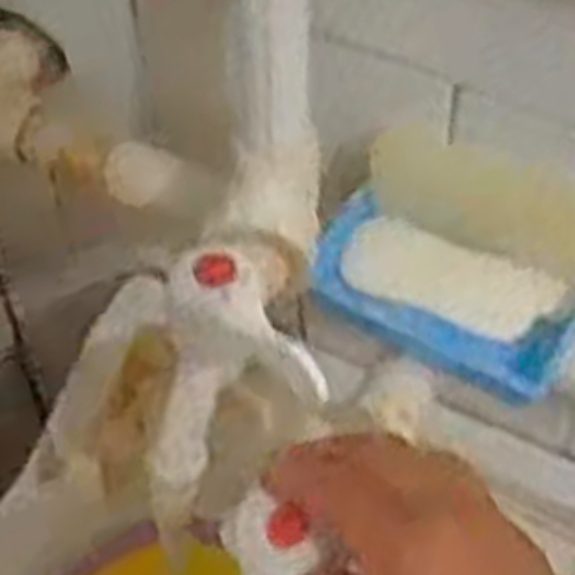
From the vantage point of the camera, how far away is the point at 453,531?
43.8 centimetres

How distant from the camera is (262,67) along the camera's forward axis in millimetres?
500

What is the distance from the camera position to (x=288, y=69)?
510mm

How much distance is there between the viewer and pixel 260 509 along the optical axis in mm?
496

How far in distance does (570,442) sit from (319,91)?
25.9cm

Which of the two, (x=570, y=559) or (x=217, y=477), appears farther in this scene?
(x=570, y=559)

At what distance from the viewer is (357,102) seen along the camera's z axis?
58.1 centimetres

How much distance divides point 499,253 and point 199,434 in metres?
0.161

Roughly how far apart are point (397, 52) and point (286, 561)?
7.81 inches

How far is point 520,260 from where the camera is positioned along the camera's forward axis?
589mm

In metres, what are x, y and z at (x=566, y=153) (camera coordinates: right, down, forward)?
(0.109, -0.052, 0.548)

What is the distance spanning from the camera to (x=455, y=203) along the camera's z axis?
58.8cm

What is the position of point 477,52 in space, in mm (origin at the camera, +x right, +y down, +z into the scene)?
(73, -90, 537)

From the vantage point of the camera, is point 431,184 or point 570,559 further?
point 570,559

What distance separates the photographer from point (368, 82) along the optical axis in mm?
571

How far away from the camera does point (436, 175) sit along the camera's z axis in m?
0.585

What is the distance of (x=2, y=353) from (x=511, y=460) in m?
0.389

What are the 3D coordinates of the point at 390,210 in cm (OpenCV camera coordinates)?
(4.4, -3.3, 60.3)

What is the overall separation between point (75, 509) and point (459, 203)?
31.4 centimetres

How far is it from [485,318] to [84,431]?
27.7cm
